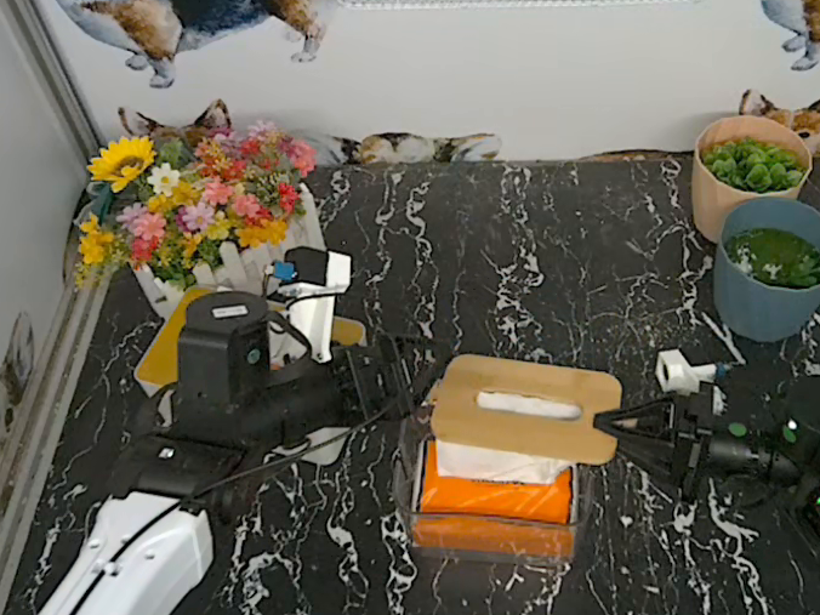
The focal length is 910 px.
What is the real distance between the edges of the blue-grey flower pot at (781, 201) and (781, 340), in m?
0.16
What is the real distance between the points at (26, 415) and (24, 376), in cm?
4.8
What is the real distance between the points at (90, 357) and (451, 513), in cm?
49.1
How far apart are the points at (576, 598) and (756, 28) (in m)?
0.69
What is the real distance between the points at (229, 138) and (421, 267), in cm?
27.8
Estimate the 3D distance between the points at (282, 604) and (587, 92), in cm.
72.6
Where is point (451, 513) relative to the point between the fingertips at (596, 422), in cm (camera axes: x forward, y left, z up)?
2.0, 13.4, -9.0
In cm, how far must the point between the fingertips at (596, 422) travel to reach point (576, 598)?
18.2
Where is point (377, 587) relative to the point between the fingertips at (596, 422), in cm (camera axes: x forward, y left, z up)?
4.2, 20.7, -16.8
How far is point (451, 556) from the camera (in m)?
0.90
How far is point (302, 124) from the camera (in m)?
1.21
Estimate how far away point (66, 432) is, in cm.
99.7
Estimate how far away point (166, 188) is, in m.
0.96
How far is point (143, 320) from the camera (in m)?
1.09
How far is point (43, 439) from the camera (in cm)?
100.7
